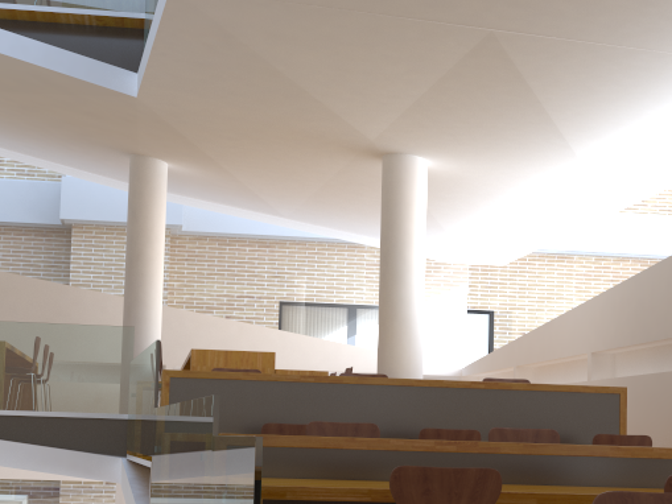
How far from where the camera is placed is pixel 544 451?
16.5 feet

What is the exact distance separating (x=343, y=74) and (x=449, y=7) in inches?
66.0

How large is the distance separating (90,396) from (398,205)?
3.32 metres

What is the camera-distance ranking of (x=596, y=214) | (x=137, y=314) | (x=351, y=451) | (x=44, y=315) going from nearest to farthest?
(x=351, y=451) < (x=596, y=214) < (x=137, y=314) < (x=44, y=315)

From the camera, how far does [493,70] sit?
8344mm

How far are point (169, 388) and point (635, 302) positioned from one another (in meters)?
4.29

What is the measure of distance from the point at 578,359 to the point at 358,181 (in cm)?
292

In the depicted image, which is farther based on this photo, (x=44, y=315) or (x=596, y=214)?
(x=44, y=315)

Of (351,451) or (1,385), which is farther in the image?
(1,385)

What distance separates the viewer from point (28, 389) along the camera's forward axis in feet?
32.5

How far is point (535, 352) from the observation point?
12.3 m

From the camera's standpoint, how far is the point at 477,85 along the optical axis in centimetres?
872

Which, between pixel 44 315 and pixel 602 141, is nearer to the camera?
pixel 602 141

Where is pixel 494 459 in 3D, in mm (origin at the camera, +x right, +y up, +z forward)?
(680, -893, 5009)

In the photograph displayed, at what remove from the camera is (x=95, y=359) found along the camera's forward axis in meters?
10.1

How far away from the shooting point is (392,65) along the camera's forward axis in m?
8.49

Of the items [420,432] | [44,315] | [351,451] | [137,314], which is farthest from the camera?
[44,315]

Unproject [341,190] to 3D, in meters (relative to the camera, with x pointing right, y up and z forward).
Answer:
(0.05, 0.67, 12.99)

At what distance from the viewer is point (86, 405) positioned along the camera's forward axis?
9980 mm

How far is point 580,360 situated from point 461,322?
392cm

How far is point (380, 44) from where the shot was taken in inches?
317

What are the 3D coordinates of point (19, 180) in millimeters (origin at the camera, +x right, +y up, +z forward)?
(-4033, 915, 14849)

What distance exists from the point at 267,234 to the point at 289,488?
11255 mm
